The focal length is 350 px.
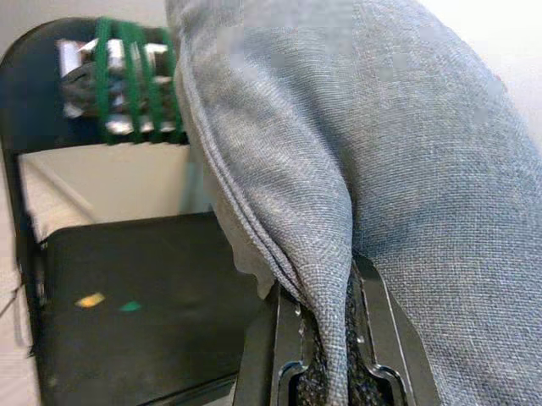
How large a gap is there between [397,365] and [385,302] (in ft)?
0.049

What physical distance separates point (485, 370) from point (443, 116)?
74 millimetres

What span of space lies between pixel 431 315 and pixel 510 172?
0.165ft

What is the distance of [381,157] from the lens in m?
0.108

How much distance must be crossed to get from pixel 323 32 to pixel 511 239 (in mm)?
93

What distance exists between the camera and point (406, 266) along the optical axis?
0.100 metres

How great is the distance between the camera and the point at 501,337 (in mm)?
87

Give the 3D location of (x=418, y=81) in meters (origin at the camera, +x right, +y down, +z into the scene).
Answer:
(0.048, -0.041, 0.116)

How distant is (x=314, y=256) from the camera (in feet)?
0.264

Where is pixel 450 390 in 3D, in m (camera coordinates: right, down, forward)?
(0.043, 0.047, 0.085)

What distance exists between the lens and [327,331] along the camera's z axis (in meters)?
0.070

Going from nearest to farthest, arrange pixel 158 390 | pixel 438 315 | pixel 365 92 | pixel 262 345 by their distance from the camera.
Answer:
1. pixel 262 345
2. pixel 438 315
3. pixel 365 92
4. pixel 158 390

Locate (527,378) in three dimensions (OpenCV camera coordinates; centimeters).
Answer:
(6.0, 4.3, 8.3)

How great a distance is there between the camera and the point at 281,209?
94 mm

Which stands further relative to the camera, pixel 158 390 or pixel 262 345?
pixel 158 390

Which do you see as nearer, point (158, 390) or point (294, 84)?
point (294, 84)

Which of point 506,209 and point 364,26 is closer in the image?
point 506,209

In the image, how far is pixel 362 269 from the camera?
89 mm

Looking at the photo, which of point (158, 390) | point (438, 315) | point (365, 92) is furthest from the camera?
point (158, 390)

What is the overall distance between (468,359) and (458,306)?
13 mm

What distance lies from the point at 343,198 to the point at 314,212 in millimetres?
14

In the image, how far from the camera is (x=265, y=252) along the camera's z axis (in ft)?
0.292

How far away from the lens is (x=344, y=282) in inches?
3.08
